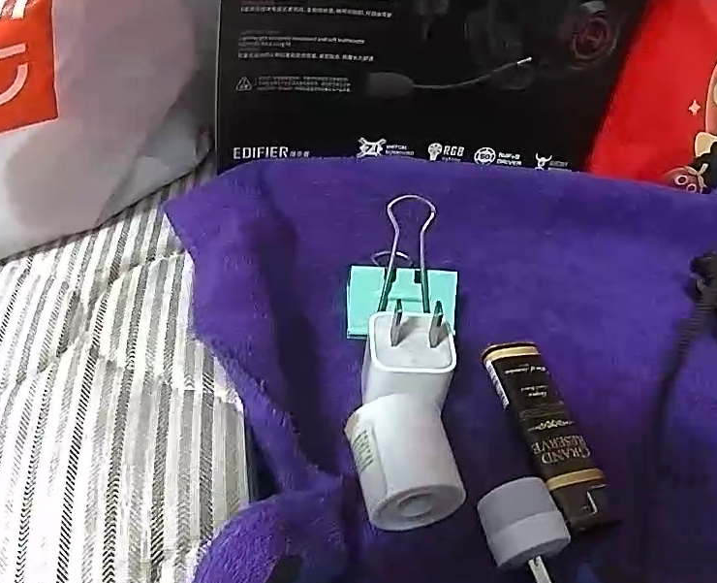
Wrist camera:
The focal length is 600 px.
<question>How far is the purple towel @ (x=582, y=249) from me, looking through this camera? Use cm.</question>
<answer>28.2</answer>
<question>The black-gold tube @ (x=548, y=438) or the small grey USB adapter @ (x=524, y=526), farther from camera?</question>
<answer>black-gold tube</answer>
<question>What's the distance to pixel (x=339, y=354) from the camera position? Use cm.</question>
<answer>21.6</answer>
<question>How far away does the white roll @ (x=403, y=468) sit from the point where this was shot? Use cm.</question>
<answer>15.5</answer>
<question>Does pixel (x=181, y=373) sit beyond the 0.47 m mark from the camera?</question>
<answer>no</answer>
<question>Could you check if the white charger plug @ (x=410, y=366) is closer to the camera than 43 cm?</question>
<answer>yes</answer>
